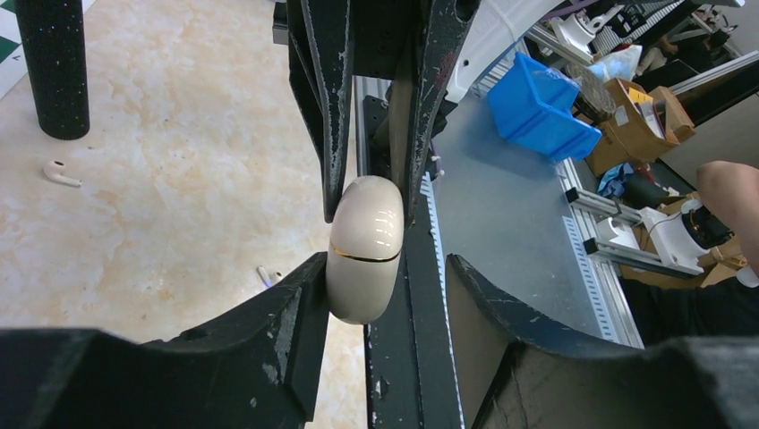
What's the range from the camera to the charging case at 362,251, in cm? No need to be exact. 11 cm
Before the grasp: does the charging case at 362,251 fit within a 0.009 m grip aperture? no
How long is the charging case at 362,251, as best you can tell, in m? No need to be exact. 0.05 m
